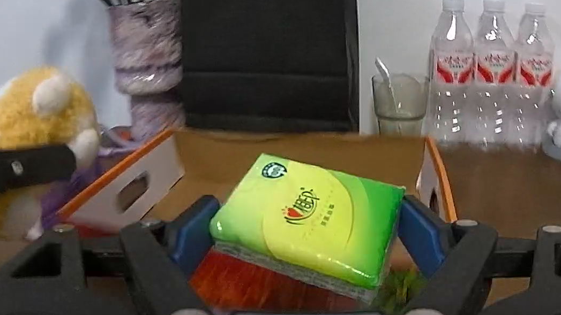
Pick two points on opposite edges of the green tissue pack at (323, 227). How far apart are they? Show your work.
True size ≈ 5.5 cm
Edges: (224, 203), (389, 244)
Apparent size = sqrt((389 - 224)^2 + (244 - 203)^2) = 170 px
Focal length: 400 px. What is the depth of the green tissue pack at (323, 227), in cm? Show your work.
Distance from the camera = focal length * true size / apparent size = 400 * 5.5 / 170 = 12.9 cm
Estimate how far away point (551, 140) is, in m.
0.541
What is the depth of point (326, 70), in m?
0.518
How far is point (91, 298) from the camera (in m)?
0.056
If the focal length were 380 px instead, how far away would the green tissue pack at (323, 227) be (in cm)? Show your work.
Distance from the camera = focal length * true size / apparent size = 380 * 5.5 / 170 = 12.3 cm
